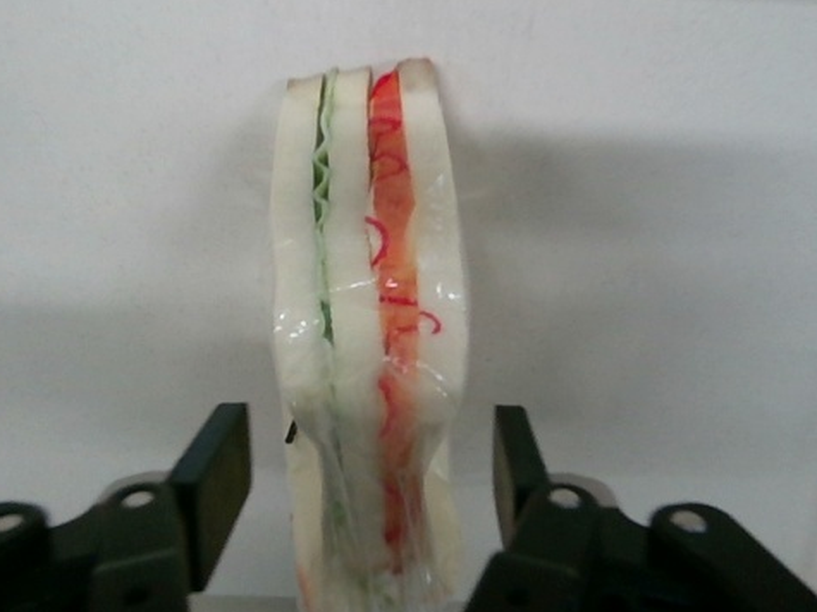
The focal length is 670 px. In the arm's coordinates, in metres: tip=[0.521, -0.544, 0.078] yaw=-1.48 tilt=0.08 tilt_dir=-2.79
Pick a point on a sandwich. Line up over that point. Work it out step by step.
Sandwich: at (370, 315)
Going straight down, the gripper lands at: (374, 432)
Offset right in the image ~ 0.000 m
Offset up in the image ~ 0.032 m
Image right, in the arm's axes = (cos(yaw), sin(yaw)) = (cos(-1.48), sin(-1.48)) = (0.091, -0.996)
Image up, in the arm's axes = (-sin(yaw), cos(yaw)) = (0.996, 0.091)
Move = offset right * image right + offset up * image up = 0.000 * (0.091, -0.996) + 0.032 * (0.996, 0.091) = (0.032, 0.003) m
New position = tip + move = (0.521, -0.544) + (0.032, 0.003) = (0.553, -0.541) m
Length of the move = sqrt(0.032**2 + 0.003**2) = 0.032 m
Lined up before the move (within 0.02 m)? 0.032 >= 0.02, so no
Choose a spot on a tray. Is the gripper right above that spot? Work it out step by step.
Tray: at (78, 140)
Going straight down, the gripper lands at: (374, 432)
Offset right in the image ~ -0.098 m
Offset up in the image ~ 0.064 m
Image right, in the arm's axes = (cos(yaw), sin(yaw)) = (cos(-1.48), sin(-1.48)) = (0.091, -0.996)
Image up, in the arm's axes = (-sin(yaw), cos(yaw)) = (0.996, 0.091)
Move = offset right * image right + offset up * image up = -0.098 * (0.091, -0.996) + 0.064 * (0.996, 0.091) = (0.055, 0.103) m
New position = tip + move = (0.521, -0.544) + (0.055, 0.103) = (0.576, -0.441) m
Length of the move = sqrt(0.055**2 + 0.103**2) = 0.117 m
Lined up (within 0.02 m)? 0.117 >= 0.02, so no
